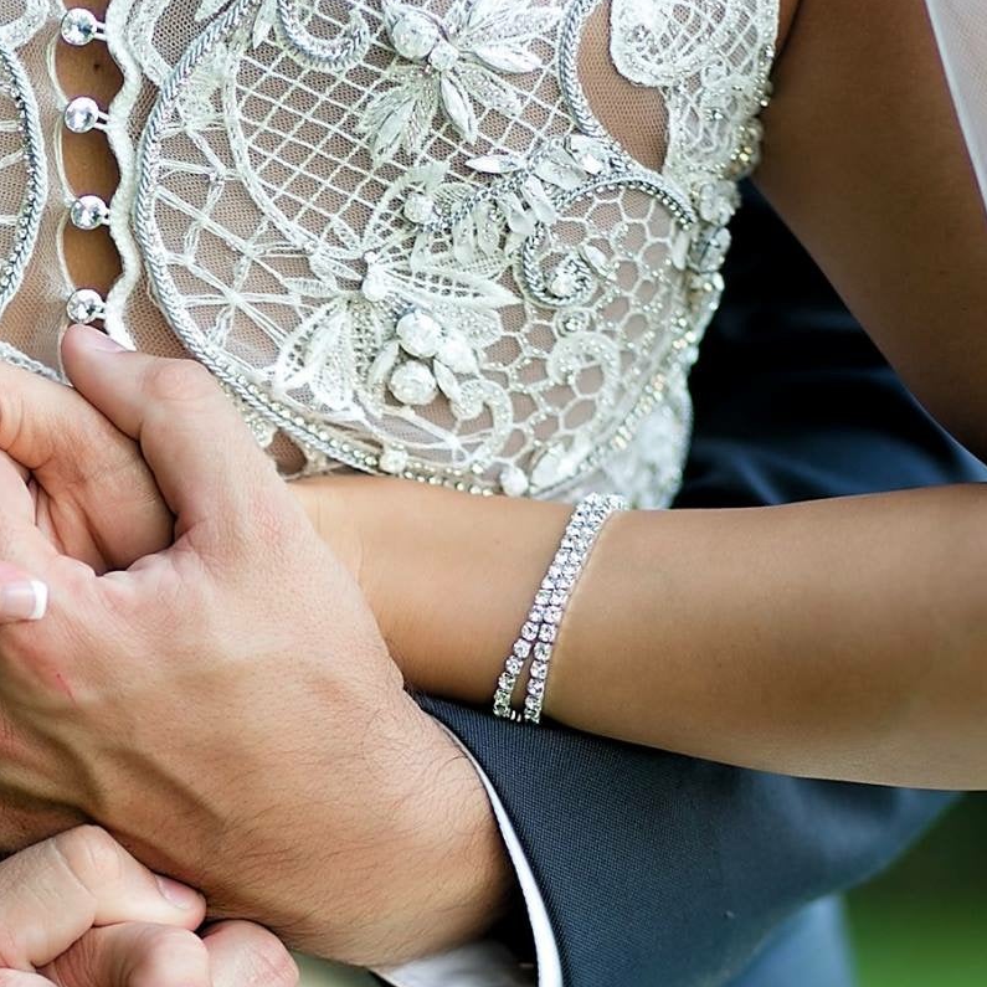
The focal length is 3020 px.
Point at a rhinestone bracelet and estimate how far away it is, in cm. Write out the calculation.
Location: (551, 611)
Endpoints: (505, 718), (605, 491)
Size in the image = √((605 − 505)² + (718 − 491)²) = 248 px
Real size ≈ 5.4 cm
Depth = focal length × real size / size in the image = 3020 × 5.4 / 248 = 65.8 cm
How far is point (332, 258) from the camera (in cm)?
64.6
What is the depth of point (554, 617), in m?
0.662
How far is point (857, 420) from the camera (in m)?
0.823
